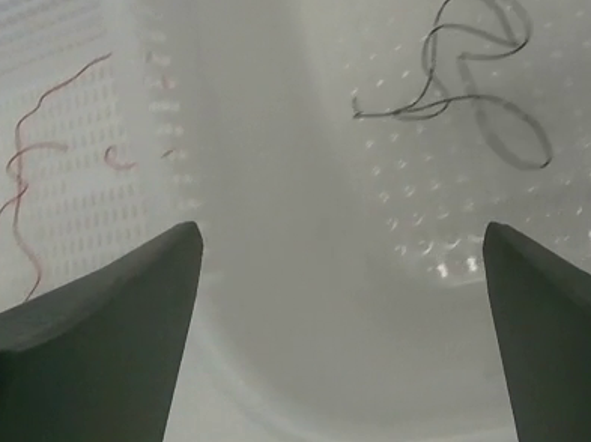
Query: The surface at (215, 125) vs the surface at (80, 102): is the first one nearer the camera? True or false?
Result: True.
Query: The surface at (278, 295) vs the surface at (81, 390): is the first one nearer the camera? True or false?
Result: False.
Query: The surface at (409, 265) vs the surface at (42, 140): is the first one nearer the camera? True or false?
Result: True.
